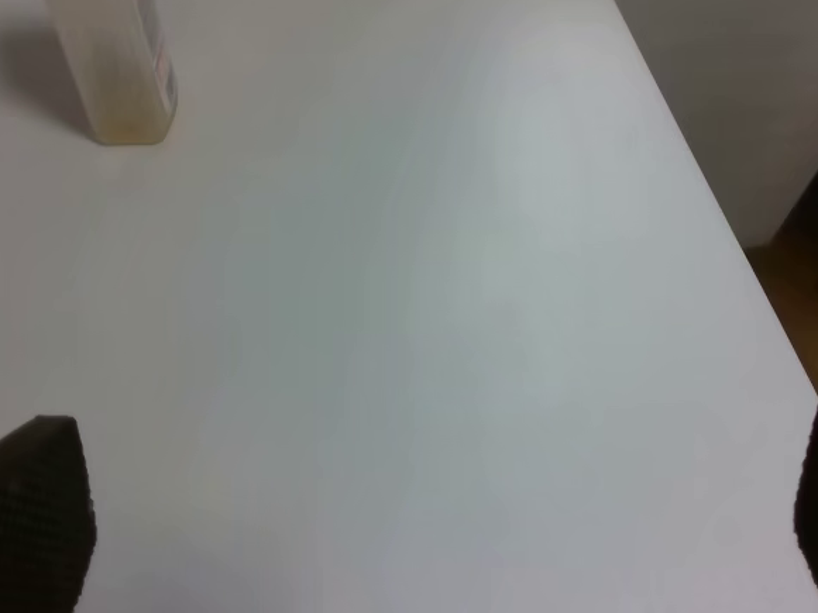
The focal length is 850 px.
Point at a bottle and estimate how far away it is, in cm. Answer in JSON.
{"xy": [107, 34], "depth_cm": 42.3}
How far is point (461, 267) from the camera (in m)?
0.433
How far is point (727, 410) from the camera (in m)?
0.388
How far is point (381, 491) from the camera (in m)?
0.350
